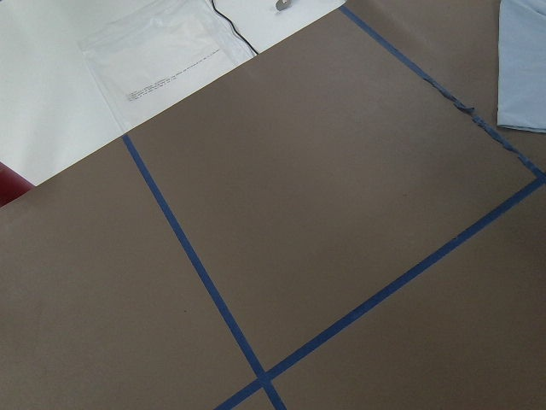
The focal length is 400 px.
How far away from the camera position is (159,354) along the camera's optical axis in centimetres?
45.2

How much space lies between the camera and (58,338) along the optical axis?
0.48 metres

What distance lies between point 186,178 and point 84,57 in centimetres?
48.0

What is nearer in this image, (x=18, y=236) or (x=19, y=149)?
(x=18, y=236)

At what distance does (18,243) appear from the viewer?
539 mm

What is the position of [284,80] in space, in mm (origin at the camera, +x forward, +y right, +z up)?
(594, 17, 189)

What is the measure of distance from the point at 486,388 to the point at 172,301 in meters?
0.35

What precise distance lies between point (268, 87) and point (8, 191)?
0.41 meters

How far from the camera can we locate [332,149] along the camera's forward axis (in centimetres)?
53.2

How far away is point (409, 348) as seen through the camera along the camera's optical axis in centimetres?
41.7

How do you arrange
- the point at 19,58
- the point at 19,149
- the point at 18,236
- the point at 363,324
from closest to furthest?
the point at 363,324 → the point at 18,236 → the point at 19,149 → the point at 19,58

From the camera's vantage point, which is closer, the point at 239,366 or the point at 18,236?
the point at 239,366

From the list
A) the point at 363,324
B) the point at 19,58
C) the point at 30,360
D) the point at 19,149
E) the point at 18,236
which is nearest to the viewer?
the point at 363,324

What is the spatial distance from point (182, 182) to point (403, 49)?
0.38 metres

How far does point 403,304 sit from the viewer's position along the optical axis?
43.6 cm

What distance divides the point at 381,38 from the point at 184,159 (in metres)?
0.35

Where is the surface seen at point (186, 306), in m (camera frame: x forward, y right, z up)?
(0.471, -0.103, -0.117)

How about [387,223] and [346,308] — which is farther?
[387,223]

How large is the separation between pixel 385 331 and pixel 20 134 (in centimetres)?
74.5

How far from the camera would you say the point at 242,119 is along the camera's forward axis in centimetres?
57.5

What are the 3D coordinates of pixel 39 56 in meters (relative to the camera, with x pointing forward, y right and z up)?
(0.848, -0.501, 0.323)

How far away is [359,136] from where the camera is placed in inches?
21.05

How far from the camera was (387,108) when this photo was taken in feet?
1.80
